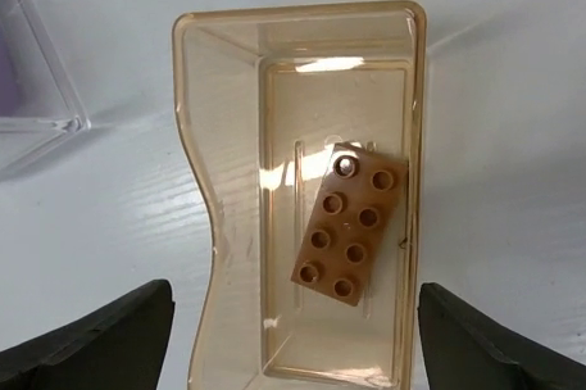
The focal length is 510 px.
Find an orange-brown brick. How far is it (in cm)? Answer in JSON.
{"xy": [349, 225], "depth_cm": 20.9}
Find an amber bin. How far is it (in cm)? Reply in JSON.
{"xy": [227, 311], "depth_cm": 24.7}
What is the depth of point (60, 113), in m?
0.252
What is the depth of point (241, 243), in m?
0.238
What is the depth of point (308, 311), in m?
0.233
